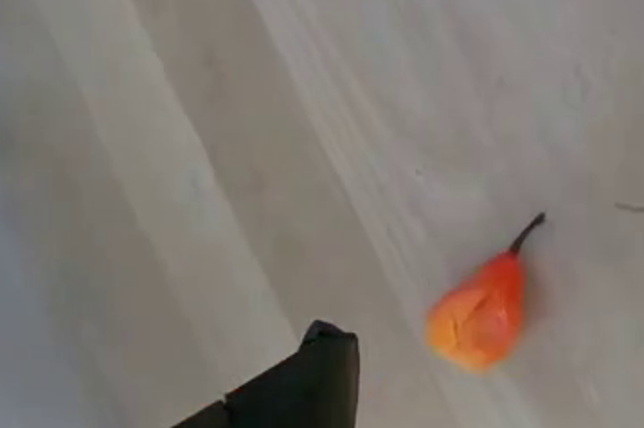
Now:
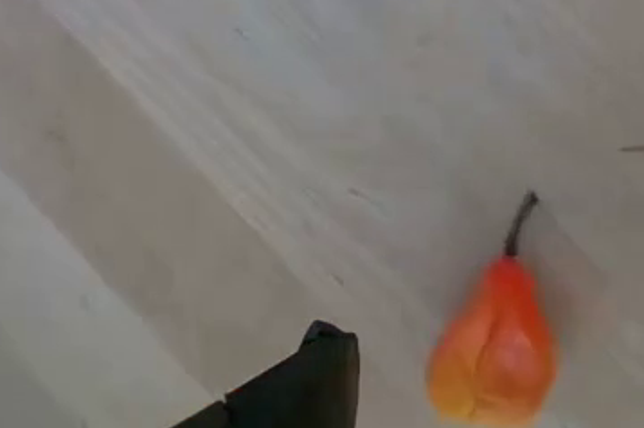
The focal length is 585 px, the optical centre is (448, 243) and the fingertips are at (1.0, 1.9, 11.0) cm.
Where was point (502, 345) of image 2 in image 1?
[485, 314]
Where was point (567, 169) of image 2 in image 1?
[572, 205]
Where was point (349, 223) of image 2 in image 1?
[407, 194]
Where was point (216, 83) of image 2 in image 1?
[341, 59]
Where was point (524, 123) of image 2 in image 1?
[553, 162]
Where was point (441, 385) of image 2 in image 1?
[436, 325]
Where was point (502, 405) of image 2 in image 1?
[473, 352]
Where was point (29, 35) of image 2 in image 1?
out of view
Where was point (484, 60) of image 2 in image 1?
[538, 108]
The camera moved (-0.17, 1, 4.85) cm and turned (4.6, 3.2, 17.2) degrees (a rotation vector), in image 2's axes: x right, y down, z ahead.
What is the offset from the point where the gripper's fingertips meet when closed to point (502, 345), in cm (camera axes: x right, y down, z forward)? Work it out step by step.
In image 1: (485, 314)
Lens distortion: small
Without the rotation = (485, 314) rotated by (-4.6, -3.2, -17.2) degrees = (480, 352)
Shift in x = 480 − 502 = -22 px
Pixels from centre = 480 − 448 = 32 px
Depth = (focal length × move right − pixels from centre × move ahead) ÷ shift = (585 × (-0.17) − 32 × 4.85) ÷ (-22) = (-99.45 − 155.2) ÷ (-22) = -254.65 ÷ (-22) = 11.6 cm
Right of the camera = (x − centre x) × depth ÷ focal length = (502 − 448) × 11.6 ÷ 585 = 1.1 cm
Down from the camera = (y − centre y) × depth ÷ focal length = (345 − 243) × 11.6 ÷ 585 = 2.0 cm
Offset = (right, down, depth) − fingertips = (1.1, 2.0, 11.6) − (1.0, 1.9, 11.0) = (0.1, 0.1, 0.6) cm
Between the fingers? yes
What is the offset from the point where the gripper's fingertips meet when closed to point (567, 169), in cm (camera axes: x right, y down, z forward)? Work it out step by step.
In image 1: (572, 205)
Lens distortion: small
Without the rotation = (572, 205) rotated by (-4.6, -3.2, -17.2) degrees = (529, 222)
Shift in y = 222 − 169 = 53 px
Pixels from centre = 222 − 243 = -21 px
Depth = (focal length × move down − pixels from centre × move ahead) ÷ shift = (585 × 1 − (-21) × 4.85) ÷ 53 = (585 − (-101.85)) ÷ 53 = 686.85 ÷ 53 = 13.0 cm
Right of the camera = (x − centre x) × depth ÷ focal length = (567 − 448) × 13.0 ÷ 585 = 2.6 cm
Down from the camera = (y − centre y) × depth ÷ focal length = (169 − 243) × 13.0 ÷ 585 = -1.6 cm
Offset = (right, down, depth) − fingertips = (2.6, -1.6, 13.0) − (1.0, 1.9, 11.0) = (1.6, -3.5, 2.0) cm
Between the fingers? no
